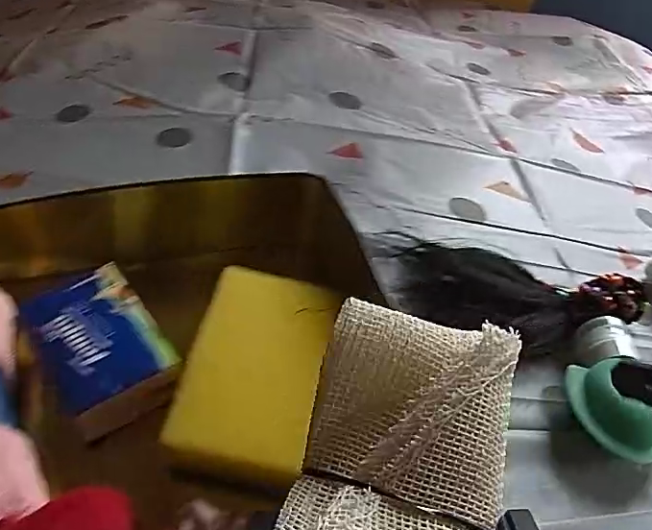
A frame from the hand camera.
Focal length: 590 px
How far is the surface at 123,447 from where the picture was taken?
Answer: 24 centimeters
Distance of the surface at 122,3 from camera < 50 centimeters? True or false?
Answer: false
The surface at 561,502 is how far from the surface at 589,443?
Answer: 5 centimeters
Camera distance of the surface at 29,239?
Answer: 30 centimeters
